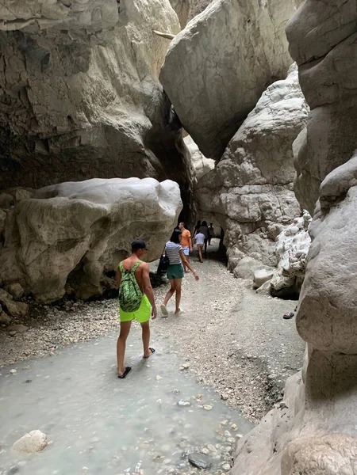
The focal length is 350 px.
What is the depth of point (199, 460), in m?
2.713
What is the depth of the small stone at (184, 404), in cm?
356.0
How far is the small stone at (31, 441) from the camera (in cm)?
289.8
